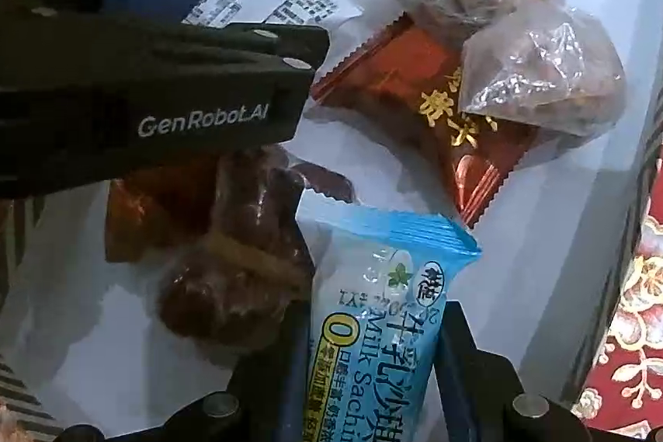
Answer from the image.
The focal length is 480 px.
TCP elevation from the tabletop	0.029m
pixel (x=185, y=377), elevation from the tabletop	0.000m
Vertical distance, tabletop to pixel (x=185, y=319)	0.039m
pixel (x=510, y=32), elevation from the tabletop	0.058m
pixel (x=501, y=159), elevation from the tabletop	0.019m
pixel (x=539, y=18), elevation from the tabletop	0.056m
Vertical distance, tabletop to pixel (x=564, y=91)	0.048m
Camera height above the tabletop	0.161m
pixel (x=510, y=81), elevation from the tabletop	0.057m
